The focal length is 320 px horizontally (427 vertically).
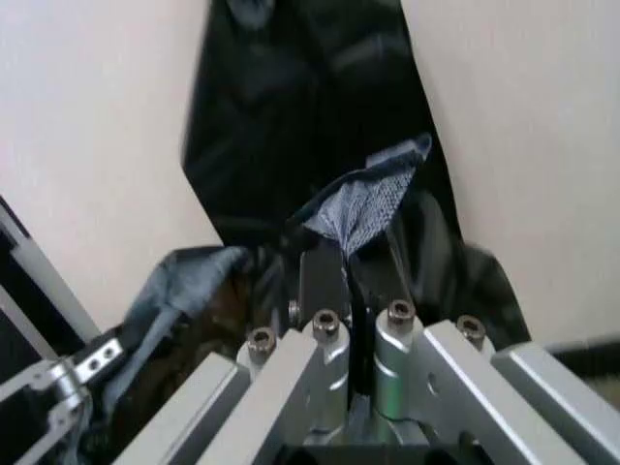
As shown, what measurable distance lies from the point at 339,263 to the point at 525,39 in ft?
1.051

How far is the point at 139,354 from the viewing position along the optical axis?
0.792ft

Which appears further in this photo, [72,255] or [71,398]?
[72,255]

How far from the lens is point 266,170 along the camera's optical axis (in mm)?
392

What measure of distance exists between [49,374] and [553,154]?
478 millimetres

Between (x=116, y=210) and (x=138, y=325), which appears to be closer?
(x=138, y=325)

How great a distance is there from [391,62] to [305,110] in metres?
0.101

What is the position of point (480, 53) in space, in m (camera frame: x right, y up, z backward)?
(0.181, 0.139, -0.322)

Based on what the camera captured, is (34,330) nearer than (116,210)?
No

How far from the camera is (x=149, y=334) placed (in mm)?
245

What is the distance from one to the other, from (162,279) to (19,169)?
498 millimetres

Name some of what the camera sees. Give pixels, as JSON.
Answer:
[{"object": "garbage bag", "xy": [364, 203]}]

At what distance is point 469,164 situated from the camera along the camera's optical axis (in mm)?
368

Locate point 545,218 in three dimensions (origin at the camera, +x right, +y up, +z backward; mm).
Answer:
(286, 13, -370)

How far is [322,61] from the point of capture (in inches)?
12.71

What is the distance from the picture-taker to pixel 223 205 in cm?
40.4

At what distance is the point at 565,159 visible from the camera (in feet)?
1.117

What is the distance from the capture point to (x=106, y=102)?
1.496 ft
